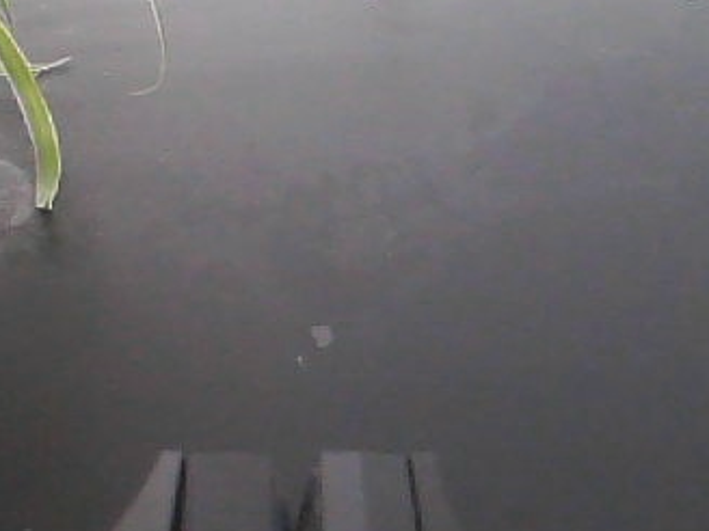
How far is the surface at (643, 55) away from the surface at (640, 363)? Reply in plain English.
Roughly 30cm.
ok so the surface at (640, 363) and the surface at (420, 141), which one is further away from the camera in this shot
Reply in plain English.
The more distant is the surface at (420, 141).
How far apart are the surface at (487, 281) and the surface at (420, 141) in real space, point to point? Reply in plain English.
That's roughly 14cm.
